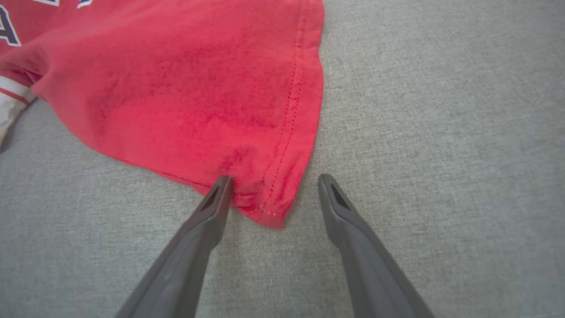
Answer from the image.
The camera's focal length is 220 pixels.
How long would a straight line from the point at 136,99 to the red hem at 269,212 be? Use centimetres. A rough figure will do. 11 cm
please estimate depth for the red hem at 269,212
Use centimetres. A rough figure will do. 11 cm
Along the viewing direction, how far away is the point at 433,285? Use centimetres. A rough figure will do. 10 cm
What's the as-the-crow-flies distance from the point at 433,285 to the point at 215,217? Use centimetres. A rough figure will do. 10 cm
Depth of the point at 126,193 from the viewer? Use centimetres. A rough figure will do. 12 cm
